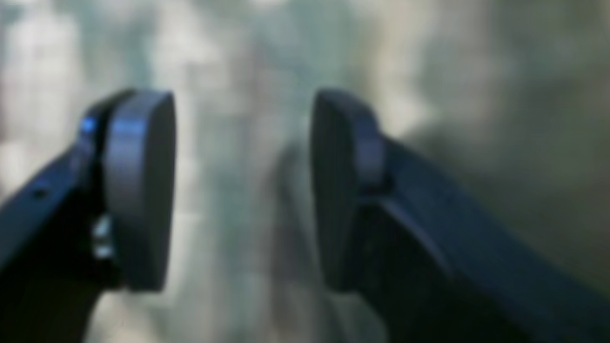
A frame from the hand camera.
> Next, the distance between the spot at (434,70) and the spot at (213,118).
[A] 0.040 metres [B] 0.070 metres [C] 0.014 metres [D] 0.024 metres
B
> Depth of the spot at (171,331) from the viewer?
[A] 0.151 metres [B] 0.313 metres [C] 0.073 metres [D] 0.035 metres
A
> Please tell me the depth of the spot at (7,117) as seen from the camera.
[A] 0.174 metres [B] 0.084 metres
A
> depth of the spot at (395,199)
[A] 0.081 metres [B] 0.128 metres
A
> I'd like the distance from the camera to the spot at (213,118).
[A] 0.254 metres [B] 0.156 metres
B
